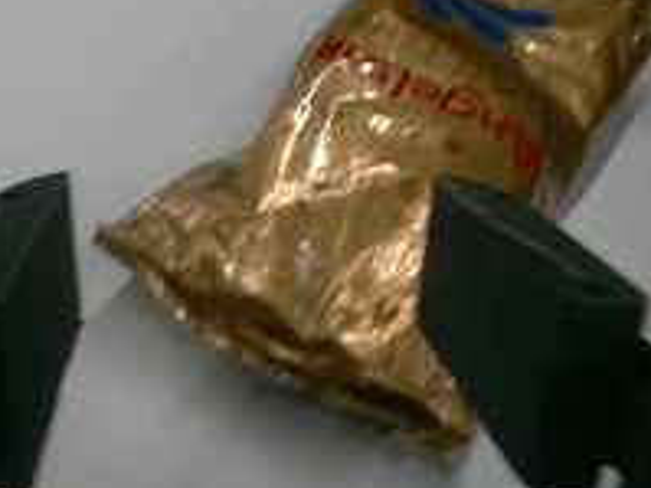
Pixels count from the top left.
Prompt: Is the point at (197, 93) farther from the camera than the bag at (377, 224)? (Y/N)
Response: Y

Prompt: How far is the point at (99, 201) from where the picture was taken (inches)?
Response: 7.7 inches

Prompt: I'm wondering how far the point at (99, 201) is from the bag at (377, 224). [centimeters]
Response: 7.9 centimeters

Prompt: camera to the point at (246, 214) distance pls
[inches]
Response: 6.8 inches

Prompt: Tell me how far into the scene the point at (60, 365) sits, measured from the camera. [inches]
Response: 3.7 inches

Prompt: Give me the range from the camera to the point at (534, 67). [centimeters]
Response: 21.2 centimeters

